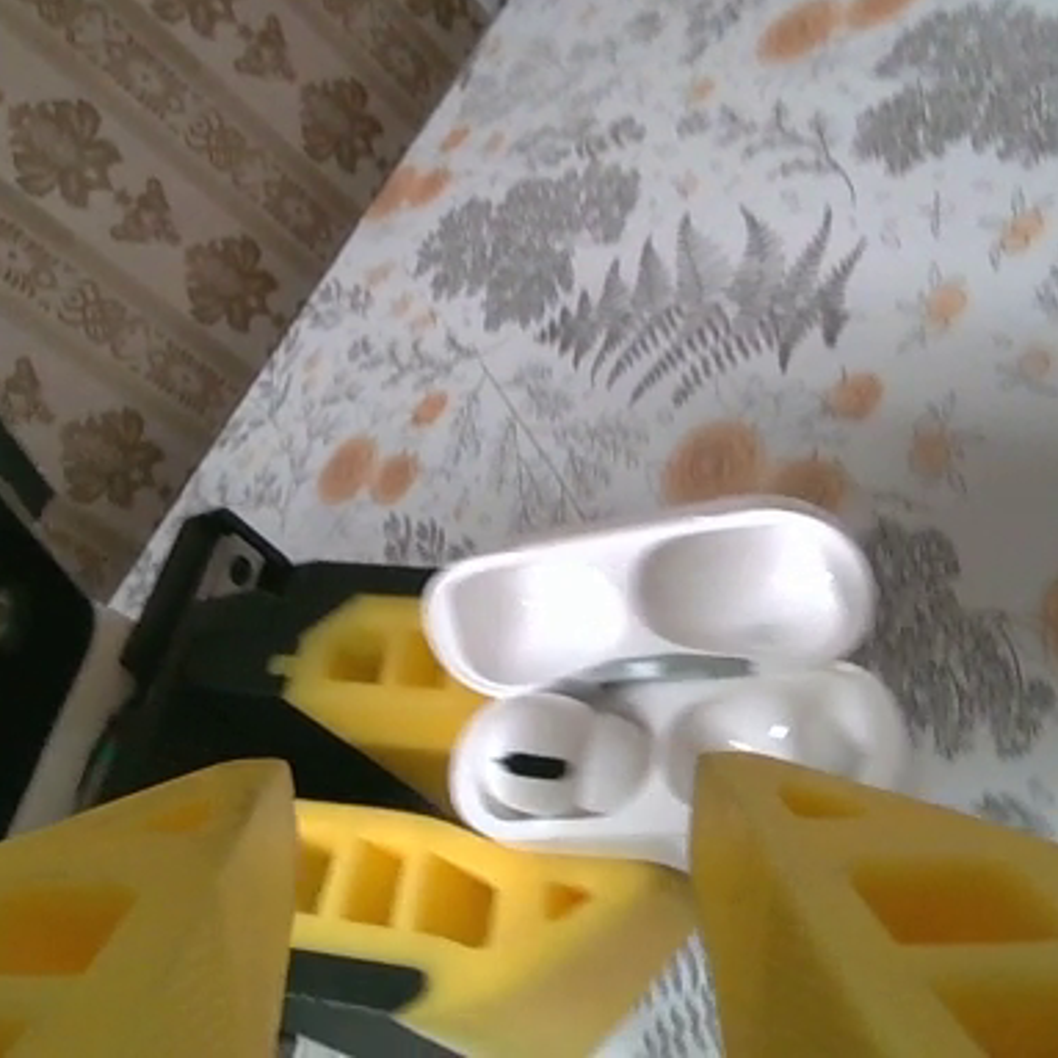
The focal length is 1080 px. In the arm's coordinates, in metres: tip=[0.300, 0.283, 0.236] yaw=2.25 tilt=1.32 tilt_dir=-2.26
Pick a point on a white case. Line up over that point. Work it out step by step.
White case: at (744, 600)
Spot straight below the gripper: below the picture
Error right in the picture ≈ 0.012 m
Error up in the picture ≈ 0.037 m
Picture right, in the arm's axes = (cos(yaw), sin(yaw)) = (cos(2.25), sin(2.25)) = (-0.628, 0.778)
Picture up, in the arm's axes = (-sin(yaw), cos(yaw)) = (-0.778, -0.628)
Move = error right * picture right + error up * picture up = 0.012 * (-0.628, 0.778) + 0.037 * (-0.778, -0.628) = (-0.036, -0.014) m
New position = tip + move = (0.300, 0.283) + (-0.036, -0.014) = (0.264, 0.269) m
Distance to move = sqrt((-0.036)^2 + (-0.014)^2) = 0.039 m
Lined up to begin with (within 0.02 m)? 0.039 >= 0.02, so no
